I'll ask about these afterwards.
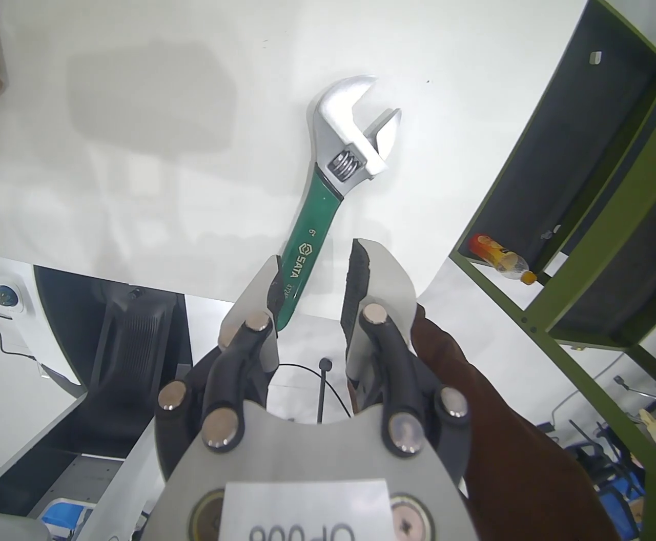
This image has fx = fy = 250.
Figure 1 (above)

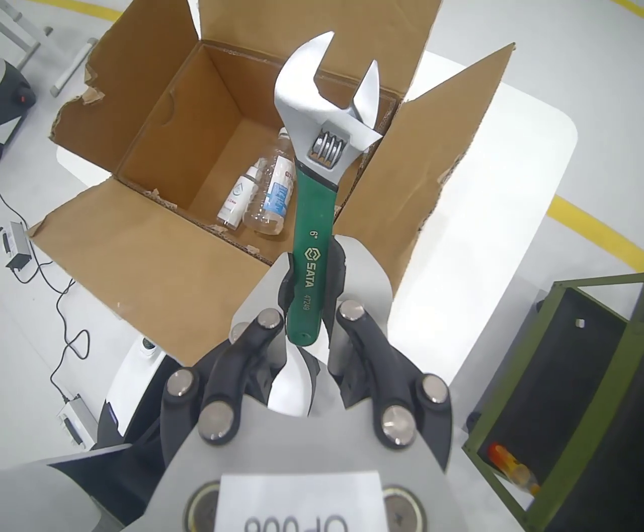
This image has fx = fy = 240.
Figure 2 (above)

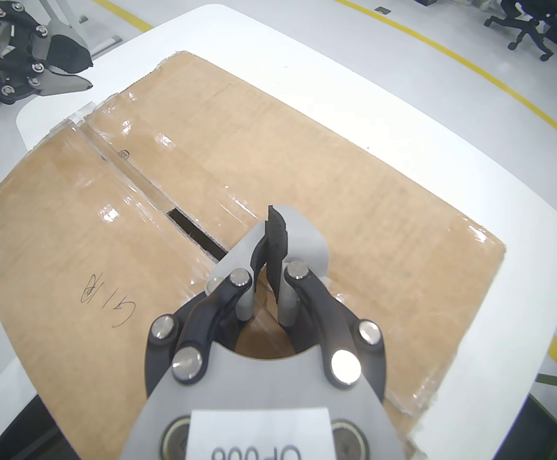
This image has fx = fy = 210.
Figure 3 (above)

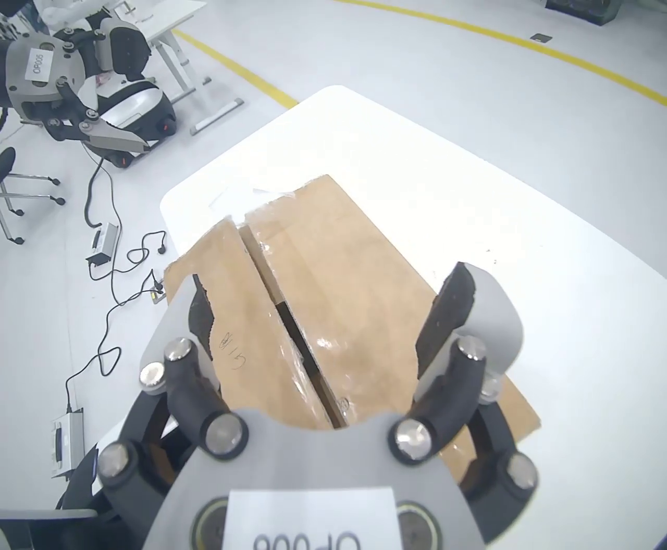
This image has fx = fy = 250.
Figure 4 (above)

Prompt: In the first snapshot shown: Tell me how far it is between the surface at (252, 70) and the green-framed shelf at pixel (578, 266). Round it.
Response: 0.58 m.

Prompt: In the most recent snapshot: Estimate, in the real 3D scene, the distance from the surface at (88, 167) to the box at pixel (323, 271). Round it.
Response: 2.81 m.

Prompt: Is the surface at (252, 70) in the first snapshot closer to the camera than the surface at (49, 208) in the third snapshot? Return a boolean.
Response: True

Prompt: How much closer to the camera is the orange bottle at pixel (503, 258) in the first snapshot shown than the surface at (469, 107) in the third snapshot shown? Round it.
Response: 0.57 m.

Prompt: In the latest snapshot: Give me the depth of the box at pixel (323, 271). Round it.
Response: 0.24 m.

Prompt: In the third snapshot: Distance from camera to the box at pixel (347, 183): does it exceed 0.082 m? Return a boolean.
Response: True

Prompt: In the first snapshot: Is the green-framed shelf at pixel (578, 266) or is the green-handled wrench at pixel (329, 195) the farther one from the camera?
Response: The green-framed shelf.

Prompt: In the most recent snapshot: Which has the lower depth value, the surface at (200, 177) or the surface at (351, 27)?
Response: The surface at (200, 177).

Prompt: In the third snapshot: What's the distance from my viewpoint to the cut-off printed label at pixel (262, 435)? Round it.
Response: 0.04 m.

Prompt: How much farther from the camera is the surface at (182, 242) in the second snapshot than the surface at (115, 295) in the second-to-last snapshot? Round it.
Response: 0.14 m.

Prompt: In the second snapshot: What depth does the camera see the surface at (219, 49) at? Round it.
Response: 0.32 m.

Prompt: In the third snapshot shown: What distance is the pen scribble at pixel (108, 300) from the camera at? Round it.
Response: 0.12 m.

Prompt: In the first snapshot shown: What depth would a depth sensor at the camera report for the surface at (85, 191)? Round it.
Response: 0.12 m.

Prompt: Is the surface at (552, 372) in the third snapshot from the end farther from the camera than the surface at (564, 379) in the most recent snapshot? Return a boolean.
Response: True

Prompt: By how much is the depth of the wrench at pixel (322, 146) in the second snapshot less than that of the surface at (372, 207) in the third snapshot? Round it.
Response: 0.04 m.

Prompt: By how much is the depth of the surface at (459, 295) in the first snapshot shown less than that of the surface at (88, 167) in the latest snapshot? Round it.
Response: 1.00 m.

